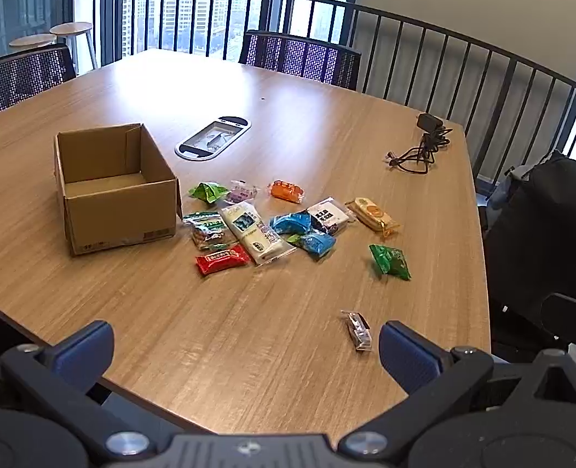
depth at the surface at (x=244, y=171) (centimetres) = 77.7
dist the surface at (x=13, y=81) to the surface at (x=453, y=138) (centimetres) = 135.5
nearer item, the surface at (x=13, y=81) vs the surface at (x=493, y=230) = surface at (x=493, y=230)
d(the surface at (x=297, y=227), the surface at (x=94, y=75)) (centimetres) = 94.1
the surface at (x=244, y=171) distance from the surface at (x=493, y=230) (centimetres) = 57.5
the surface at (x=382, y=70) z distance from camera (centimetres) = 199.4
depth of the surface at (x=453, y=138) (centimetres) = 112.8
